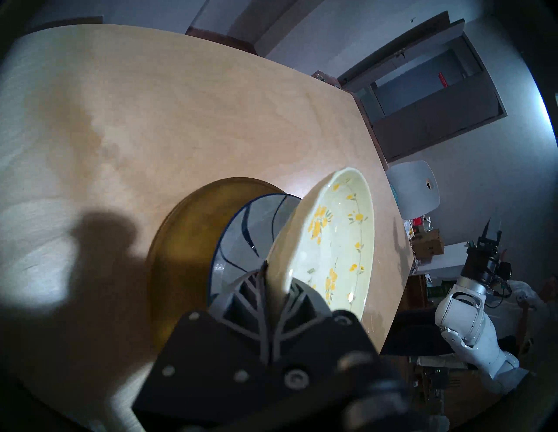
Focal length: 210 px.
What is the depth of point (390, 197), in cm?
65.9
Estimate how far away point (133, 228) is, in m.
0.159
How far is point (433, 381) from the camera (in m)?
2.468
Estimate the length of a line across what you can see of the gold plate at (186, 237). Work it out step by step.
True span ~ 15.2 cm
Opposite edges: (150, 315), (243, 177)
Apparent span = sqrt((243 - 150)**2 + (315 - 177)**2) = 166 px
